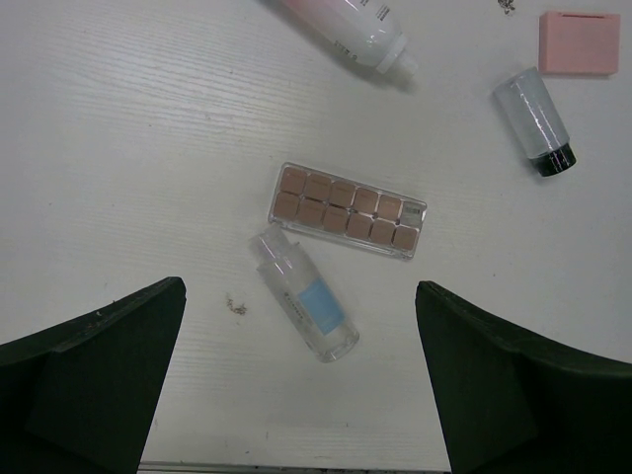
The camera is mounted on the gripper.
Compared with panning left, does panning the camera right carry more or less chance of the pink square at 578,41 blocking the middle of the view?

More

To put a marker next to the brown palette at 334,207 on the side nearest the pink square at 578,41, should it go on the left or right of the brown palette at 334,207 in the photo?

Right

